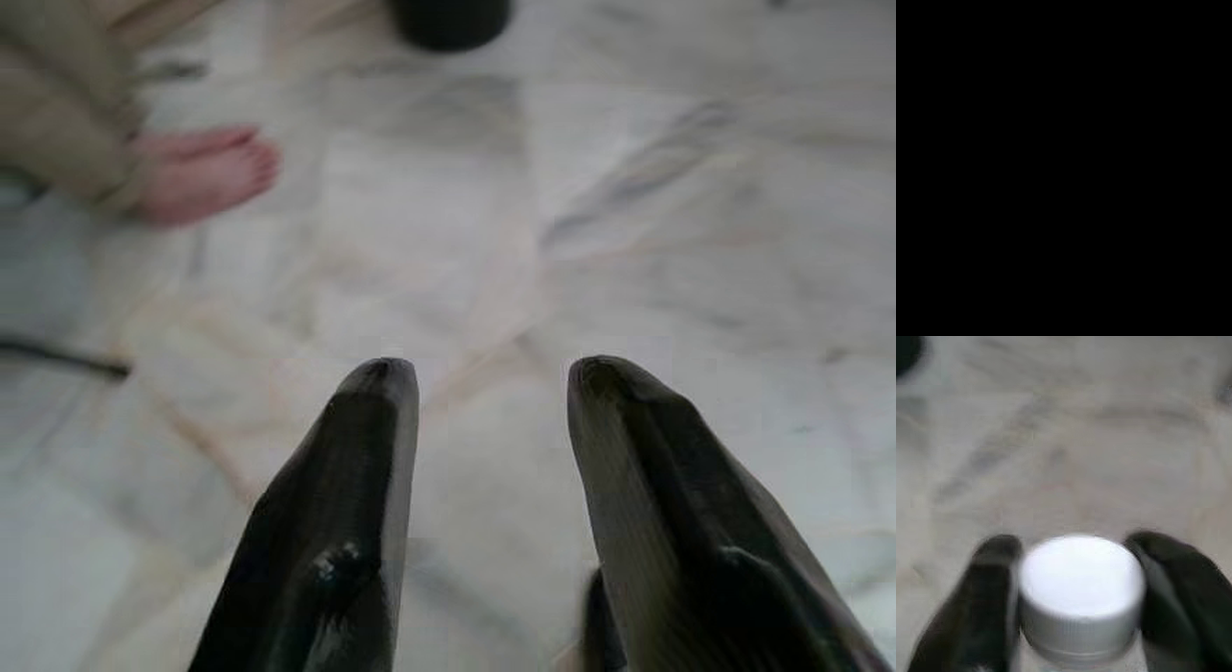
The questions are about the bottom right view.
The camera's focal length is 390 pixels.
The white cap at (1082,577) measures 0.9 inches across.
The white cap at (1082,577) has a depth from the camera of 3.2 inches.
